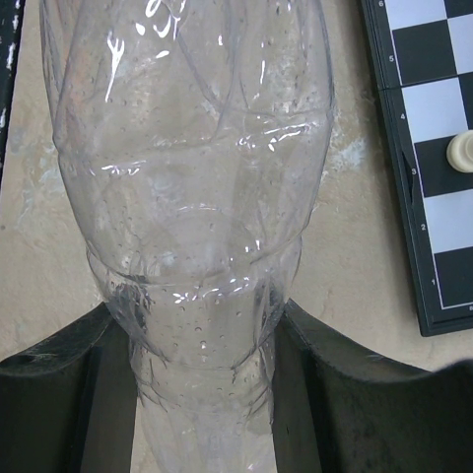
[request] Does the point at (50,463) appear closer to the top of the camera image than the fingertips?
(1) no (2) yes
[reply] 1
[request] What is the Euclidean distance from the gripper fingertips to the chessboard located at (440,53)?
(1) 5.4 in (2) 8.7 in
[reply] 2
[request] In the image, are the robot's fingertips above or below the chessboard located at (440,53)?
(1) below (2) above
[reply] 1
